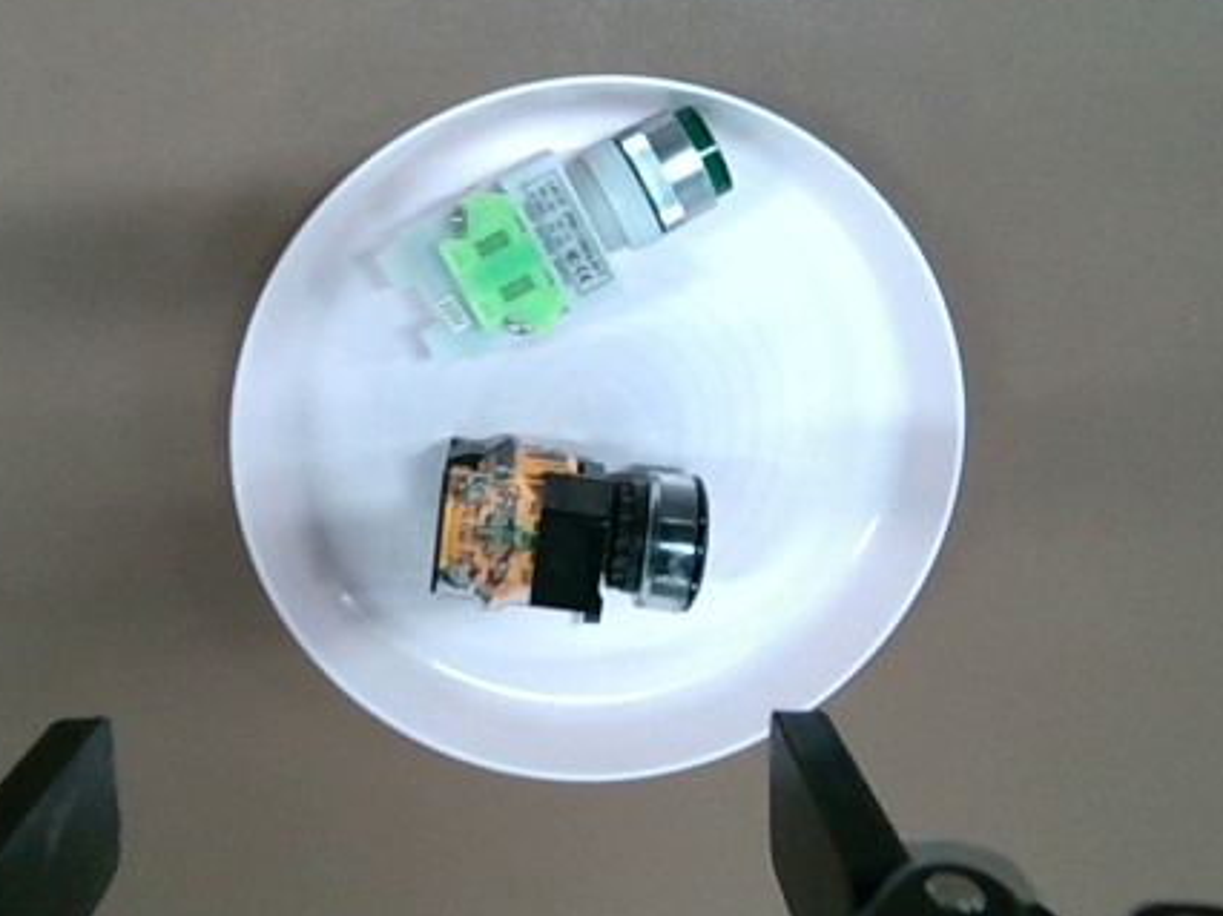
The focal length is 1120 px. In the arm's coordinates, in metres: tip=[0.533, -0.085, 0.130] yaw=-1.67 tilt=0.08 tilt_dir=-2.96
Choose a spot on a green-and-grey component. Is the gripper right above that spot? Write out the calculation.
Green-and-grey component: at (555, 239)
Where the gripper would land: (455, 485)
Error right in the image: about 0.024 m
Error up in the image: about 0.061 m
Image right, in the arm's axes = (cos(yaw), sin(yaw)) = (cos(-1.67), sin(-1.67)) = (-0.099, -0.995)
Image up, in the arm's axes = (-sin(yaw), cos(yaw)) = (0.995, -0.099)
Move = error right * image right + error up * image up = 0.024 * (-0.099, -0.995) + 0.061 * (0.995, -0.099) = (0.058, -0.030) m
New position = tip + move = (0.533, -0.085) + (0.058, -0.030) = (0.591, -0.115) m
Length of the move = sqrt(0.058^2 + (-0.030)^2) = 0.065 m
Lined up (within 0.02 m)? 0.065 >= 0.02, so no
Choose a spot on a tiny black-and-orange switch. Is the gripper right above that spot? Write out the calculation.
Tiny black-and-orange switch: at (561, 535)
Where the gripper would land: (455, 485)
Error right in the image: about 0.025 m
Error up in the image: about -0.013 m
Image right, in the arm's axes = (cos(yaw), sin(yaw)) = (cos(-1.67), sin(-1.67)) = (-0.099, -0.995)
Image up, in the arm's axes = (-sin(yaw), cos(yaw)) = (0.995, -0.099)
Move = error right * image right + error up * image up = 0.025 * (-0.099, -0.995) + (-0.013) * (0.995, -0.099) = (-0.015, -0.024) m
New position = tip + move = (0.533, -0.085) + (-0.015, -0.024) = (0.518, -0.109) m
Length of the move = sqrt((-0.015)^2 + (-0.024)^2) = 0.028 m
Lined up (within 0.02 m)? 0.028 >= 0.02, so no
